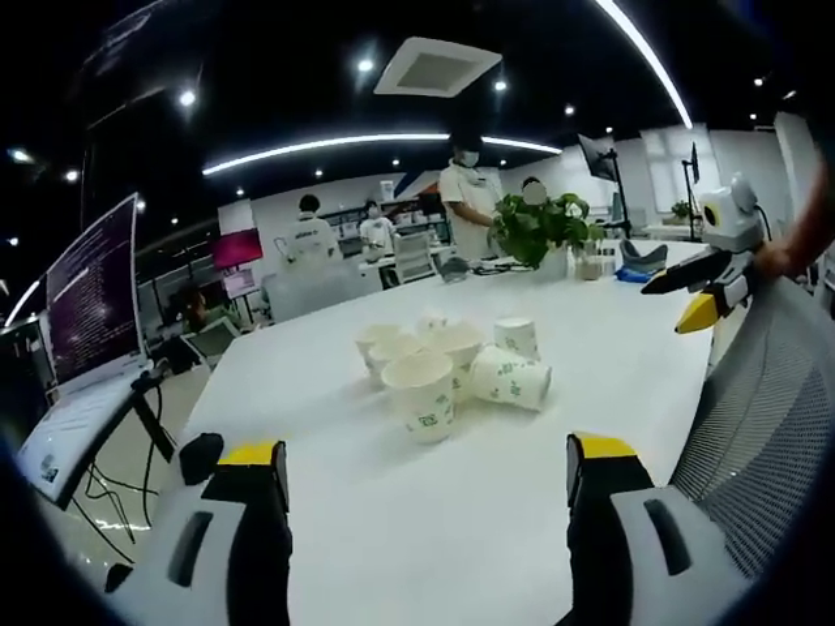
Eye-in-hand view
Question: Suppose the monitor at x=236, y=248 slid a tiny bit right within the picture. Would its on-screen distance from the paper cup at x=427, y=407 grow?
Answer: No.

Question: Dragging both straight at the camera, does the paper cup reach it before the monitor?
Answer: Yes.

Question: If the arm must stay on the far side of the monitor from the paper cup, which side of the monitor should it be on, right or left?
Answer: Left.

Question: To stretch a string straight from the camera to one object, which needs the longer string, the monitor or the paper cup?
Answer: The monitor.

